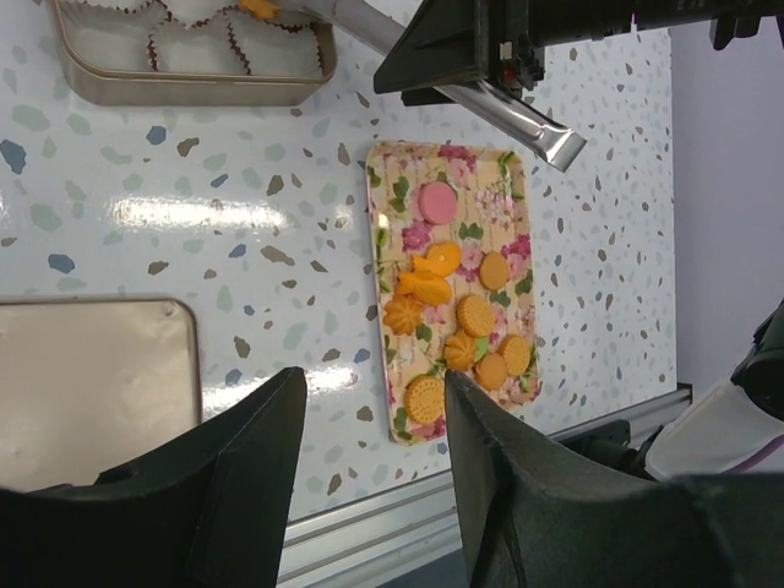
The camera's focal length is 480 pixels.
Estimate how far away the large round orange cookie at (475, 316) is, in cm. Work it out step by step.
Real size ~ 4.6 cm
Endpoints: (475, 295), (475, 337)
Size in pixels = 337 - 295 = 42 px
Depth = focal length * real size / size in pixels = 480 * 4.6 / 42 = 52.6 cm
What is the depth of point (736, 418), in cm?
40.9
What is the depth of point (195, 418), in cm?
37.2
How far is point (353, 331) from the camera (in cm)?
45.1
